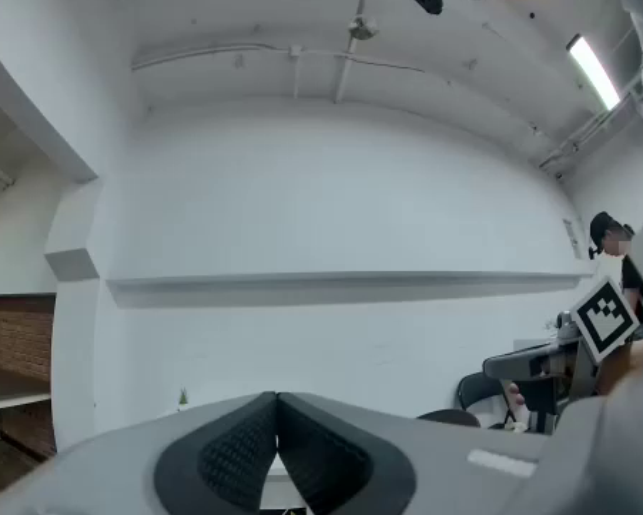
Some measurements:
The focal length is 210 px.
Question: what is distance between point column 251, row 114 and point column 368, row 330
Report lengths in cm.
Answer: approximately 186.3 cm

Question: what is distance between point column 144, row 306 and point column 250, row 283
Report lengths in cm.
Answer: approximately 70.9 cm

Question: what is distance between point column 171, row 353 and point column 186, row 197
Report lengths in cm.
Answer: approximately 98.4 cm

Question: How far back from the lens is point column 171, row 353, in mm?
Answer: approximately 975 mm

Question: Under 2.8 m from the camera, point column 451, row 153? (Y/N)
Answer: Y

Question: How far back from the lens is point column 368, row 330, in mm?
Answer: approximately 1296 mm

